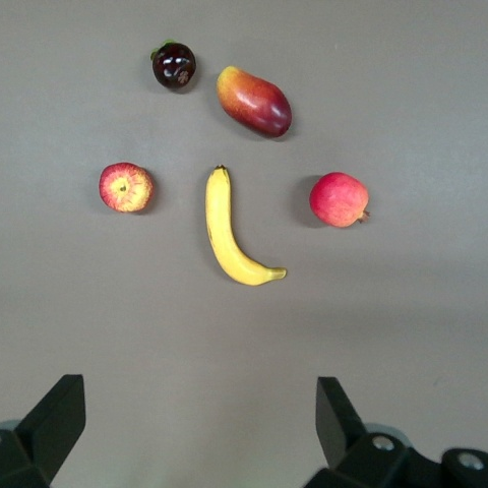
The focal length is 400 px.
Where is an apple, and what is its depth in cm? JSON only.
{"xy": [125, 182], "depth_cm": 54.0}
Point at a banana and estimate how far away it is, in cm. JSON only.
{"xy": [245, 269], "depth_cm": 58.2}
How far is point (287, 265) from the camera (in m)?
0.612
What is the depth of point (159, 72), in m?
0.543
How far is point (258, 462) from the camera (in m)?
0.656
